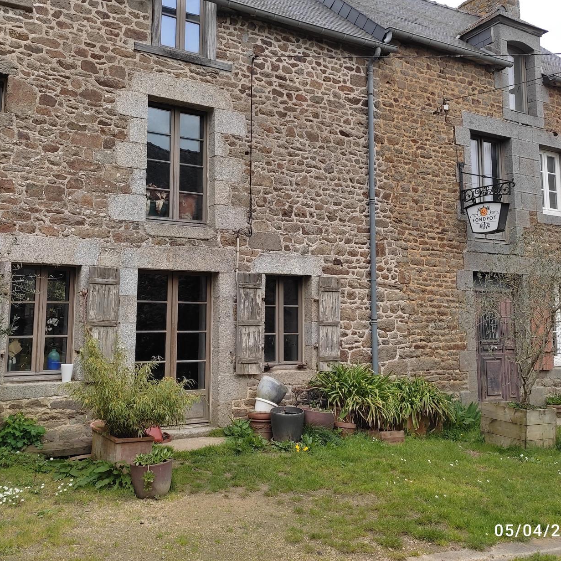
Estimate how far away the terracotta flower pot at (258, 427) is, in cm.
668.0
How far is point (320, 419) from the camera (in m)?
6.859
